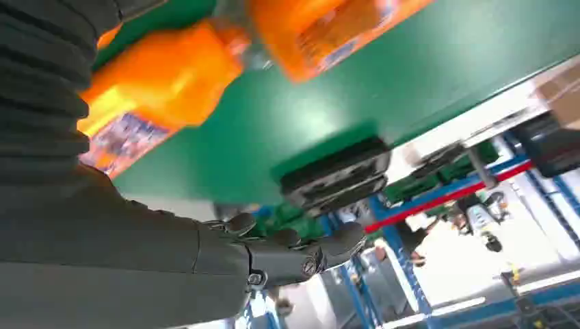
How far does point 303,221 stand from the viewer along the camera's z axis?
2539 millimetres

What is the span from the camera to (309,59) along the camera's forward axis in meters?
0.225

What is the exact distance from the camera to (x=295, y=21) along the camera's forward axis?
0.198 m

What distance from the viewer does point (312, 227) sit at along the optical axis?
8.261 ft

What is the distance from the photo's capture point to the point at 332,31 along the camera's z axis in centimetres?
20.9

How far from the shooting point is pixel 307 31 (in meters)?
0.208

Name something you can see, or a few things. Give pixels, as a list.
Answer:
- bottle [165,75]

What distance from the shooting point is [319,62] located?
0.750ft

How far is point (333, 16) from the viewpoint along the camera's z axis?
20.3 centimetres
